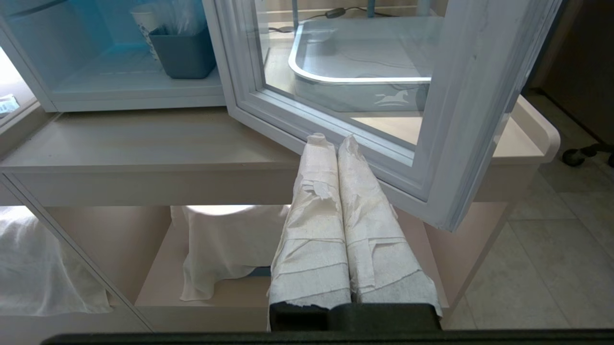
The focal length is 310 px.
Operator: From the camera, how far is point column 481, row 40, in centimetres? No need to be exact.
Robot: About 22 centimetres.
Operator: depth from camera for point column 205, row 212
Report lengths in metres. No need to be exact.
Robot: Somewhere near 0.73 metres.
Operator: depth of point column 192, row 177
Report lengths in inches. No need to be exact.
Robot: Roughly 19 inches.
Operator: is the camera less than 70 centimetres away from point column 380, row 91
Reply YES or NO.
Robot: YES
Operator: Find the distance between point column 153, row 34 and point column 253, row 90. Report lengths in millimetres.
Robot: Close to 210 millimetres.
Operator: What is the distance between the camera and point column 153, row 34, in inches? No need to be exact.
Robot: 20 inches from the camera.
